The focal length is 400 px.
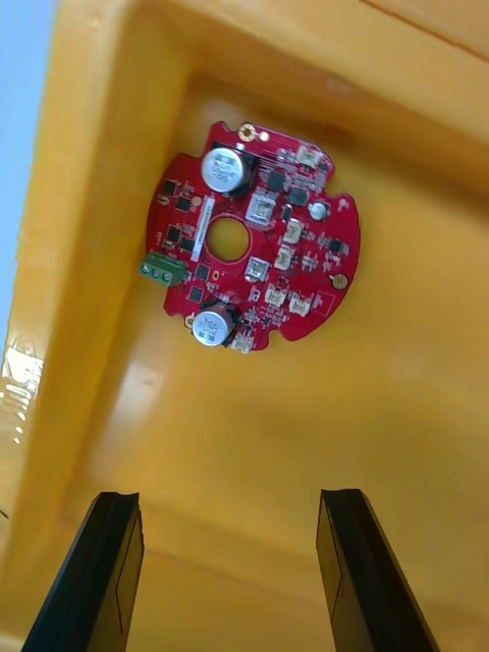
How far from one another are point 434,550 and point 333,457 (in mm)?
95

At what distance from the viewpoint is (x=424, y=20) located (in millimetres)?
136

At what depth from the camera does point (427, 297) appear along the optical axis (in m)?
0.180

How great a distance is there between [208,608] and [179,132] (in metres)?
0.275

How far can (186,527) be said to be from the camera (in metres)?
0.252

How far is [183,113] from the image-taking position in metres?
0.161

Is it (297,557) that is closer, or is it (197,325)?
(197,325)

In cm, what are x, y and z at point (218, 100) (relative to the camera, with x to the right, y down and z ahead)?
(-0.6, -8.5, 15.7)

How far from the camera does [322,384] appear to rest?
0.202m

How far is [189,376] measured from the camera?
208 millimetres

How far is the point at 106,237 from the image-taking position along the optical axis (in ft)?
0.514

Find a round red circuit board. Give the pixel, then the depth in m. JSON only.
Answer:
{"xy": [256, 238], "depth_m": 0.167}

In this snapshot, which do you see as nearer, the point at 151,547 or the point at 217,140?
the point at 217,140

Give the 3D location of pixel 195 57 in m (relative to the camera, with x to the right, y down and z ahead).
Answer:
(-0.014, -0.094, 0.144)

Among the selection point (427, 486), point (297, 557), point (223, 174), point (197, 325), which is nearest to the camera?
point (223, 174)

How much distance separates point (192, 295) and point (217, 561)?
0.189 meters

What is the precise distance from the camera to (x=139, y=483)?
241 millimetres

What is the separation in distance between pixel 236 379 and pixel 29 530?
0.154 metres
